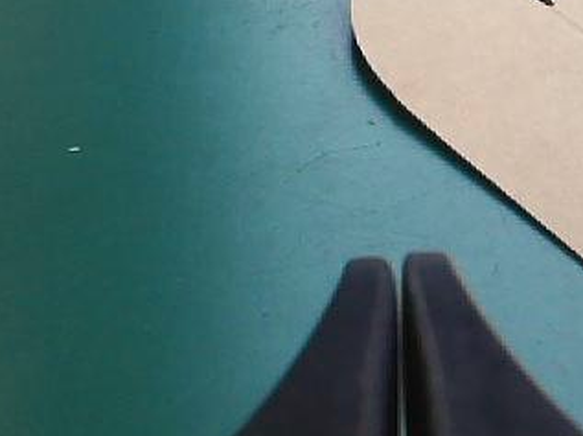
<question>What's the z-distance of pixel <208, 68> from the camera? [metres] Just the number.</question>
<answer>0.410</answer>
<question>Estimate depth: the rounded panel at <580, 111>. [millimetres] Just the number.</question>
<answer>387</answer>
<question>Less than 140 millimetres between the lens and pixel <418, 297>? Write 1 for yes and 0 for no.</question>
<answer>1</answer>
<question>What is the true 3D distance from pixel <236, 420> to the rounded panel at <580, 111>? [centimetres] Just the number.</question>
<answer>19.8</answer>
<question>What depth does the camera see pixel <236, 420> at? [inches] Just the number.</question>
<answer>11.9</answer>
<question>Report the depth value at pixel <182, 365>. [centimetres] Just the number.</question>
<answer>31.5</answer>
